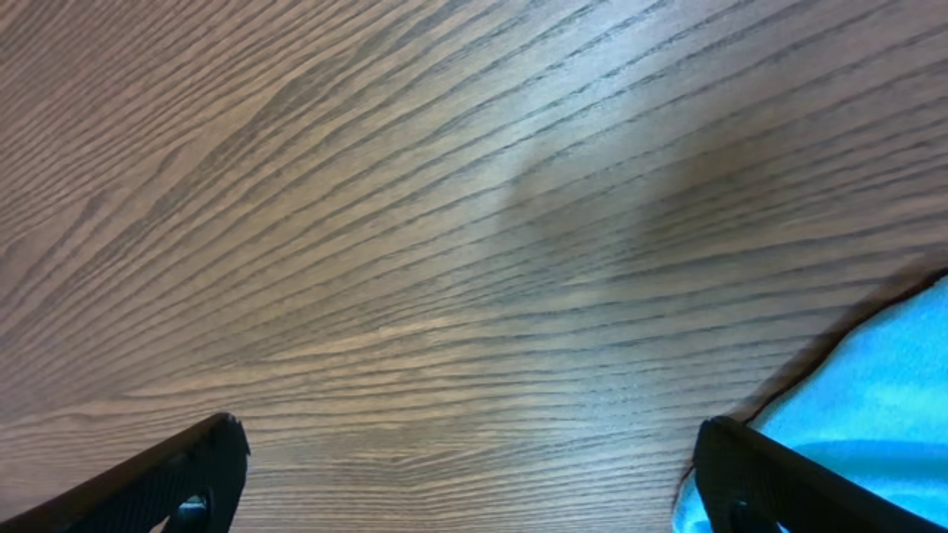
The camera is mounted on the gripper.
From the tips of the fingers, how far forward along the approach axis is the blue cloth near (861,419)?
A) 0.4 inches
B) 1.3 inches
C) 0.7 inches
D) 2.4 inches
D

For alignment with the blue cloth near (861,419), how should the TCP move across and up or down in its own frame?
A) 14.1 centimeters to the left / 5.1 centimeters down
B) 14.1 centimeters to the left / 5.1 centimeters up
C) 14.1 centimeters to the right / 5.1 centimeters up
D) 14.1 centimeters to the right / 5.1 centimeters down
D

